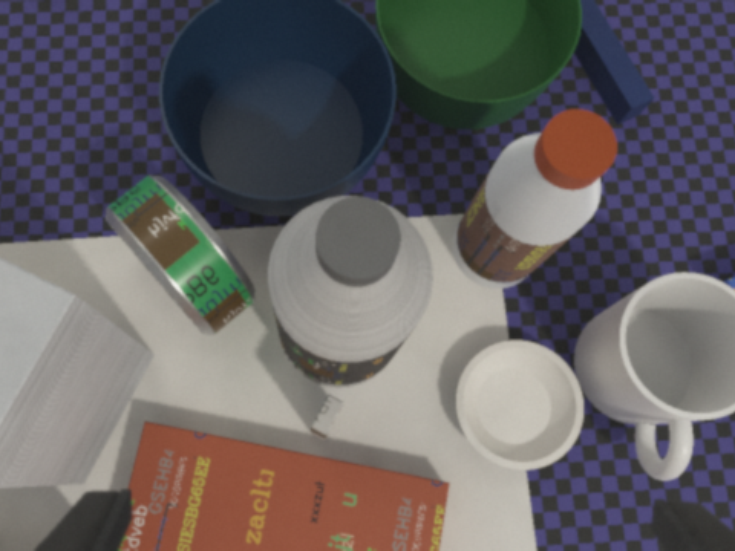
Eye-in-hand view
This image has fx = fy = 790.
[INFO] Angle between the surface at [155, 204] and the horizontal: 22 degrees
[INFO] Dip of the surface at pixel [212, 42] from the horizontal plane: 80 degrees
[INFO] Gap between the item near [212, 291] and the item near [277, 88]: 1.5 centimetres
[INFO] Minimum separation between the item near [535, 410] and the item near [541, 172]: 3.3 centimetres
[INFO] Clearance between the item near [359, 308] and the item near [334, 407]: 1.0 centimetres
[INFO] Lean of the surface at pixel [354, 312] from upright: 32 degrees
